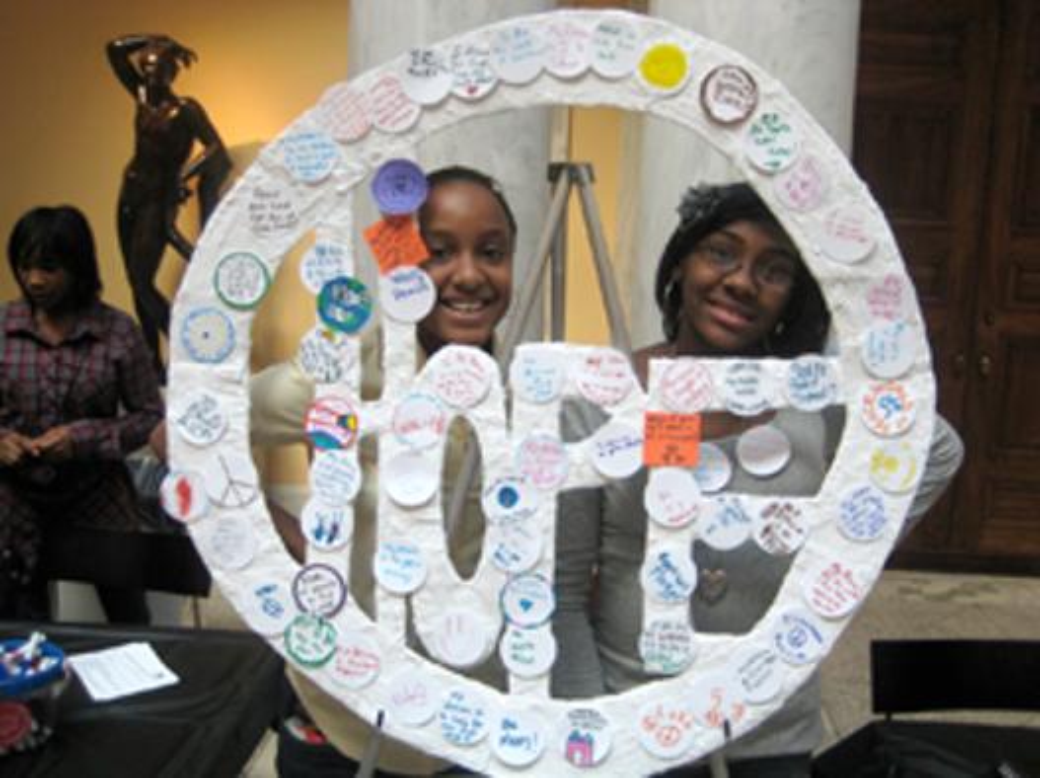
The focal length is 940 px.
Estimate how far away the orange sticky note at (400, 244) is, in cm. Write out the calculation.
Opposite edges: (385, 216), (404, 267)
Real span: about 5.0 cm
Apparent span = sqrt((404 - 385)^2 + (267 - 216)^2) = 54 px
Distance from the camera = focal length * real span / apparent span = 940 * 5.0 / 54 = 87.0 cm
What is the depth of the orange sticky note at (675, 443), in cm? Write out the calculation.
Opposite edges: (643, 439), (701, 439)
Real span: about 5.4 cm
Apparent span = 701 - 643 = 58 px
Distance from the camera = focal length * real span / apparent span = 940 * 5.4 / 58 = 87.5 cm
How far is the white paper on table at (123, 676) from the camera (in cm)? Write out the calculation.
Opposite edges: (67, 658), (179, 679)
Real span: about 16.6 cm
Apparent span = sqrt((179 - 67)^2 + (679 - 658)^2) = 114 px
Distance from the camera = focal length * real span / apparent span = 940 * 16.6 / 114 = 136.9 cm
